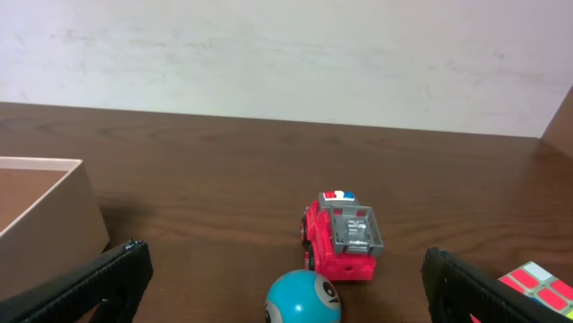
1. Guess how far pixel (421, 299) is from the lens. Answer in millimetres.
I'd estimate 274 mm.
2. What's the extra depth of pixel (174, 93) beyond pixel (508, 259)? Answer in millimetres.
Roughly 273 mm farther from the camera.
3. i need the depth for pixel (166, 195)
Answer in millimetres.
It's roughly 385 mm from the lens.
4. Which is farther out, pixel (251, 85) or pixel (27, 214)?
Pixel (251, 85) is further away.
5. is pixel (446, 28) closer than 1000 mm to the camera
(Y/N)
Y
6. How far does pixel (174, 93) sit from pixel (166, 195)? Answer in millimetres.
Roughly 286 mm in a straight line.
